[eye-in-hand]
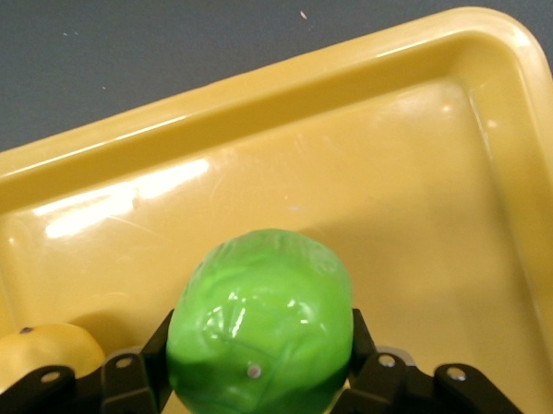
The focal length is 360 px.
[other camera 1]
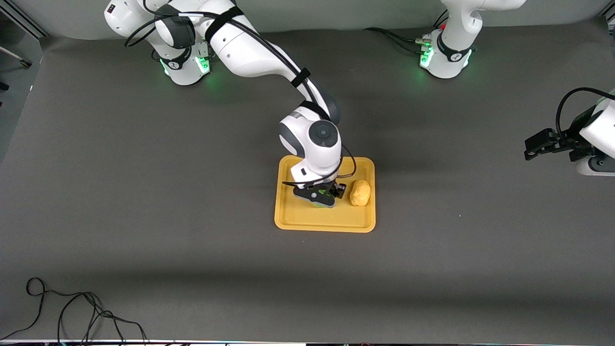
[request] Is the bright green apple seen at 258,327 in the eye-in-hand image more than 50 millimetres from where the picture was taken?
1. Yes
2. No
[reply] 1
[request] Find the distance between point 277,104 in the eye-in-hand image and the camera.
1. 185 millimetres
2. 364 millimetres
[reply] 1
